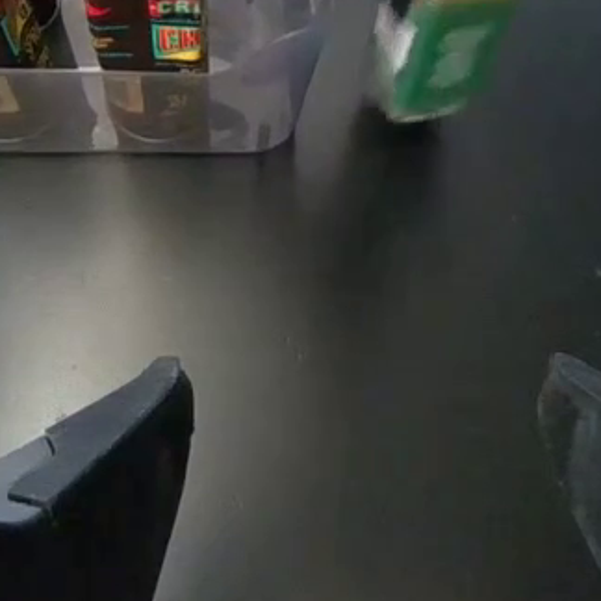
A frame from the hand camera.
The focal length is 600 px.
How far away is the jar seen at (442, 28) from the hand's fingertips in millimeters? 197 mm
